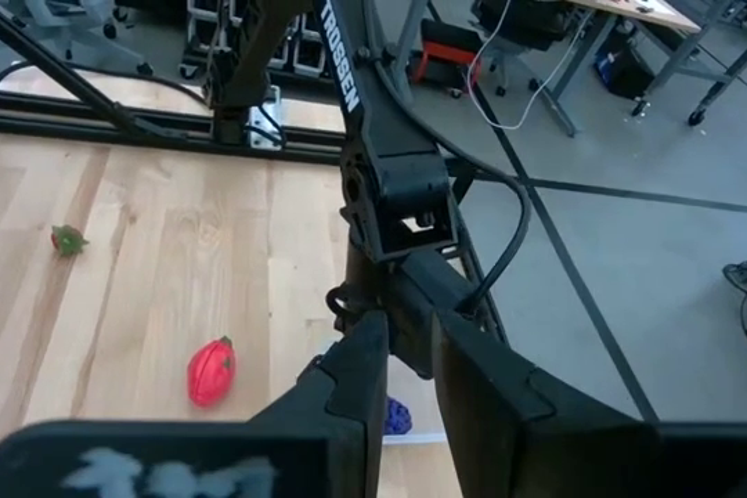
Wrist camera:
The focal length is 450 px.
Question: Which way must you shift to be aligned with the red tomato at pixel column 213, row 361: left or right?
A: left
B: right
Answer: A: left

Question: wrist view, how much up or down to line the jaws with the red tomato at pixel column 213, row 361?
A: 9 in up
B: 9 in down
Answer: B: 9 in down

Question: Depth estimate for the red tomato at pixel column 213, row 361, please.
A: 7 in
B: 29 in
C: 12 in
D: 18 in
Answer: D: 18 in

